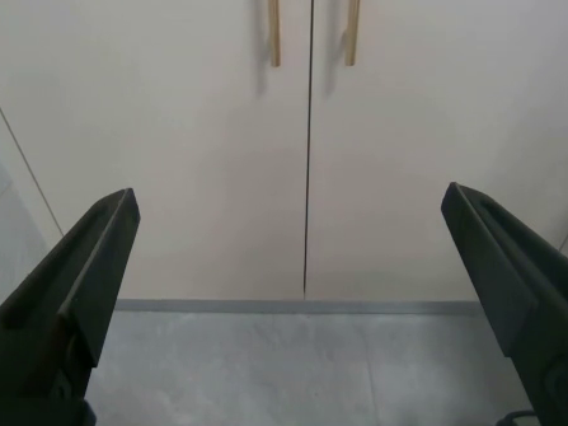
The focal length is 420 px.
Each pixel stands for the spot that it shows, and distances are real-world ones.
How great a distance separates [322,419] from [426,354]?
0.787 ft

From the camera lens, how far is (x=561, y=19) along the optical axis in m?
0.432

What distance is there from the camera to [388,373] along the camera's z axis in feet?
2.537

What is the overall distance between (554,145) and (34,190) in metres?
0.698

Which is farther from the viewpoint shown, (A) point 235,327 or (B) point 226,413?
(A) point 235,327

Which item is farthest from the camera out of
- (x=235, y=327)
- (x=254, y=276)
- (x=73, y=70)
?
(x=235, y=327)

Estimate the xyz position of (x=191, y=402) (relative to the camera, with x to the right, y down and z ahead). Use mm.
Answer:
(-166, 337, 725)

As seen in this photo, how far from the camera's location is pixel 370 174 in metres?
0.562

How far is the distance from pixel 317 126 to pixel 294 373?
1.568 ft

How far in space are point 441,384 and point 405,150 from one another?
0.469 m

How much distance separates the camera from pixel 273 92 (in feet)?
1.574

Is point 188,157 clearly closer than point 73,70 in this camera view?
No

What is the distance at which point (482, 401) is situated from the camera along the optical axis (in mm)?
742

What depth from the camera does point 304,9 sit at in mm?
419

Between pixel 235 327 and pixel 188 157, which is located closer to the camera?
pixel 188 157

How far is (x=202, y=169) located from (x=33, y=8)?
0.836ft

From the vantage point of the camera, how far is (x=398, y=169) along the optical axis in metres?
0.556

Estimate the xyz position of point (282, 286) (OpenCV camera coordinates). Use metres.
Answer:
(-0.003, 0.129, 0.728)

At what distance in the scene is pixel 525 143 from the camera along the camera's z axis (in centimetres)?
53.1

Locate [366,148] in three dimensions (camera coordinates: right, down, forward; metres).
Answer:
(0.103, -0.082, 0.533)

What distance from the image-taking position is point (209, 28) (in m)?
0.431

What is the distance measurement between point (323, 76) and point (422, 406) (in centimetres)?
59.2

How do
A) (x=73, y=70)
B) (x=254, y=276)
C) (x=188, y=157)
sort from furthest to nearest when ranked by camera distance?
(x=254, y=276) → (x=188, y=157) → (x=73, y=70)
